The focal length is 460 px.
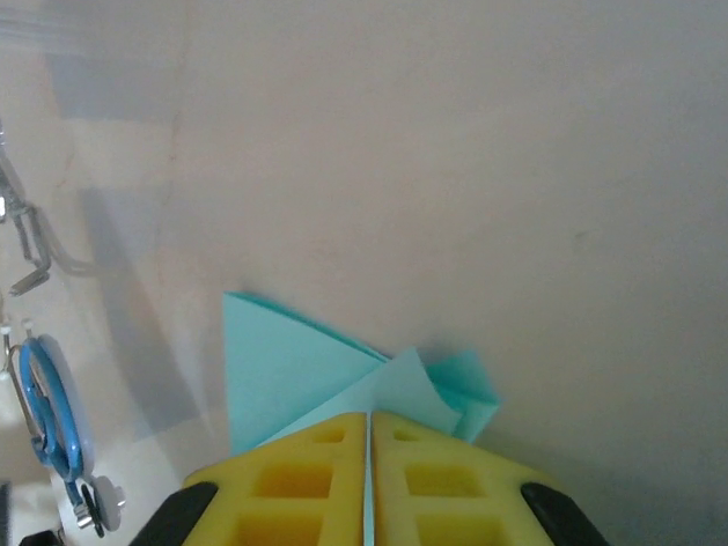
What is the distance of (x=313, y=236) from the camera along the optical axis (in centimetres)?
10.6

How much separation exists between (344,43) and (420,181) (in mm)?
32

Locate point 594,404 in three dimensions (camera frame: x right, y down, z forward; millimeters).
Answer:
(34, 19, 67)

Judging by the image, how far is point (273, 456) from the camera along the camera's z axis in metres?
0.072

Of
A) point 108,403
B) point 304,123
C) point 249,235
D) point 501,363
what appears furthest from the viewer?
point 108,403

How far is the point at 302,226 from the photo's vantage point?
10.8cm

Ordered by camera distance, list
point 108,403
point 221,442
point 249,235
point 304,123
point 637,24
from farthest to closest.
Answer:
point 108,403
point 221,442
point 249,235
point 304,123
point 637,24

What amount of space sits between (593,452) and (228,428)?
128 mm

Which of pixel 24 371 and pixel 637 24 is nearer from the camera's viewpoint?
pixel 637 24

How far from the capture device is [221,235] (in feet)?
0.447

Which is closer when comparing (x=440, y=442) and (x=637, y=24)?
(x=637, y=24)

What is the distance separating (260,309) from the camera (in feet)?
0.404

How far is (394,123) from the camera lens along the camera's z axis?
0.083 m

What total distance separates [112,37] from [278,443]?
165mm

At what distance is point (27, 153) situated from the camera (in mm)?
309

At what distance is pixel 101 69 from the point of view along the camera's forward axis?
0.590ft

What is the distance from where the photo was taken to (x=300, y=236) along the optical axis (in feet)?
0.358

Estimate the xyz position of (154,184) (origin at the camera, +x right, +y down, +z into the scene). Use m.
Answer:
(-0.076, -0.032, 0.165)

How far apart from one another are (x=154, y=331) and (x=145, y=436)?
80mm

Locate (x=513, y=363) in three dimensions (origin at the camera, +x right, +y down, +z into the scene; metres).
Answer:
(0.025, 0.015, 0.075)

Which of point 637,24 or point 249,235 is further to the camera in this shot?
point 249,235

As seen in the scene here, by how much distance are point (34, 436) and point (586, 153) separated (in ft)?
1.993

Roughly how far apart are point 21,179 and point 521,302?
399 mm
